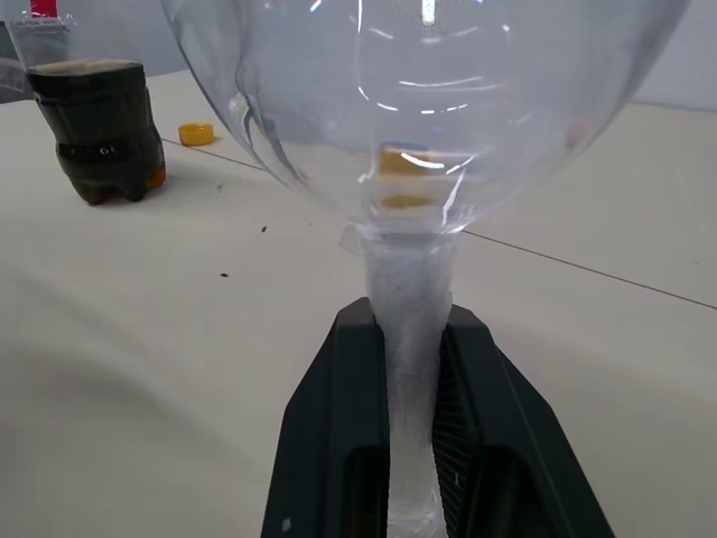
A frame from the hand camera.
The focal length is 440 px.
the dark brown drink tip-to-tip length - 9cm.
the small yellow-orange cap depth estimate - 39cm.
the dark brown drink grasp width - 6cm.
